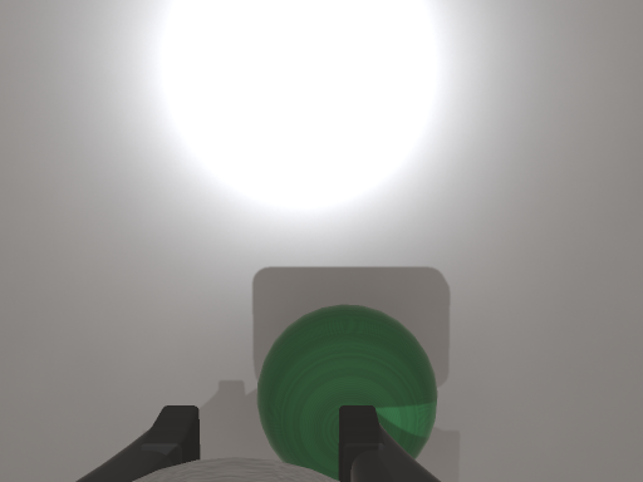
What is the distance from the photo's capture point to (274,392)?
0.569 feet

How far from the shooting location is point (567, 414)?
0.726 feet

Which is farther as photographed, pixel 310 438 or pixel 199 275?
pixel 199 275

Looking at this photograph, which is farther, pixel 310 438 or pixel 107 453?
pixel 107 453

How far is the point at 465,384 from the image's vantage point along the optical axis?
220 mm

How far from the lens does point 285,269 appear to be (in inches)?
8.49

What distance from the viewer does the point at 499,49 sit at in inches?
8.19

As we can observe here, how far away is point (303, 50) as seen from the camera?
8.19 inches

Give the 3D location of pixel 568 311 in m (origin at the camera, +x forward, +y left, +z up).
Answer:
(0.217, -0.089, -0.026)

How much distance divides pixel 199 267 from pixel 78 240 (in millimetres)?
44

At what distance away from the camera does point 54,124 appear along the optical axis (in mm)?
210

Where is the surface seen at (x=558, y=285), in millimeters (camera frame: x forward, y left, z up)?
(216, -85, -16)

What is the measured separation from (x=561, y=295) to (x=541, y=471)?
0.067 meters

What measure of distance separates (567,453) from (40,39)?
24.0cm

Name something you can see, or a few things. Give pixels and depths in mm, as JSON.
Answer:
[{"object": "ball", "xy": [339, 374], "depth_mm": 165}]

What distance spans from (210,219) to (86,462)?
0.102m

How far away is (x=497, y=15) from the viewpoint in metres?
0.207
